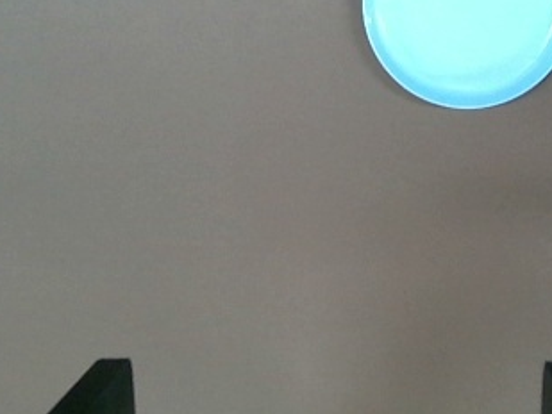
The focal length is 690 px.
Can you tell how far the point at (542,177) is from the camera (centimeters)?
Looks like 61.9 centimeters.
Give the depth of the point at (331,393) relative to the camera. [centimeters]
Around 72.7 centimeters.
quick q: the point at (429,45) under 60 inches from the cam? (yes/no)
Yes
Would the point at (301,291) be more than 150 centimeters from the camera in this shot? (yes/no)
No
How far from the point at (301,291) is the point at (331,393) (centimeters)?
About 11.6 centimeters.
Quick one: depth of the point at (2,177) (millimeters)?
716 millimeters, roughly.
